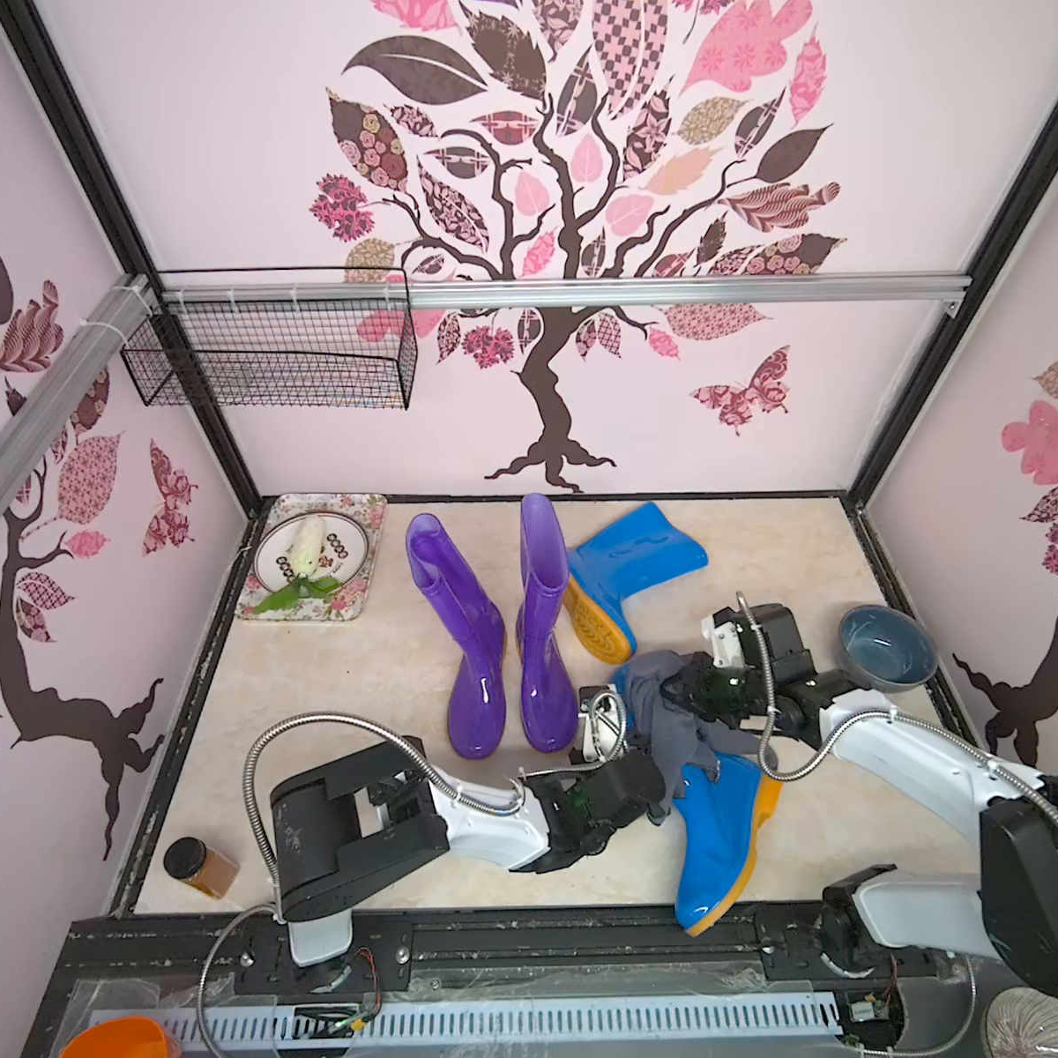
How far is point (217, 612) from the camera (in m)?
1.13
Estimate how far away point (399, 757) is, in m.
0.47
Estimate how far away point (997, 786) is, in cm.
46.8
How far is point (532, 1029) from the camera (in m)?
0.71
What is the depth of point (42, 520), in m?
0.74
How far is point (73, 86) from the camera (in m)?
0.74
